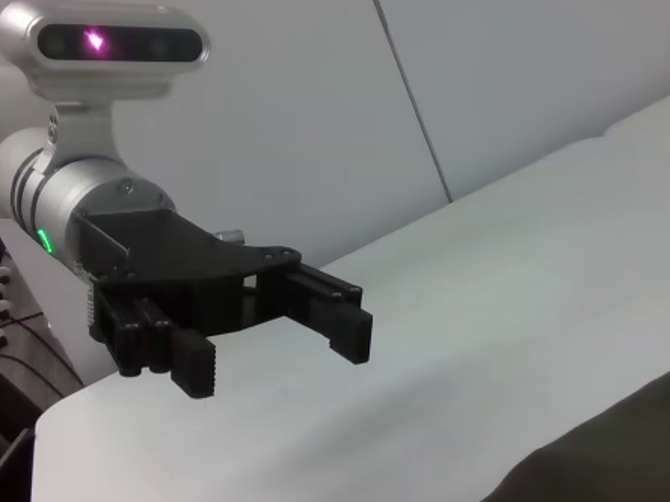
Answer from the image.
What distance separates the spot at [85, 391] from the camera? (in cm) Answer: Roughly 83.7 centimetres
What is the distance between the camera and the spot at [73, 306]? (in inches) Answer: Roughly 33.7 inches
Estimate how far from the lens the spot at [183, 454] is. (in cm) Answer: Roughly 64.0 centimetres
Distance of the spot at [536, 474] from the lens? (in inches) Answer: Roughly 15.9 inches
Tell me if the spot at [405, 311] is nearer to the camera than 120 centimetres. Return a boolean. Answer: True
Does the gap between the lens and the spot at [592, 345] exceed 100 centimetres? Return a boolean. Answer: False
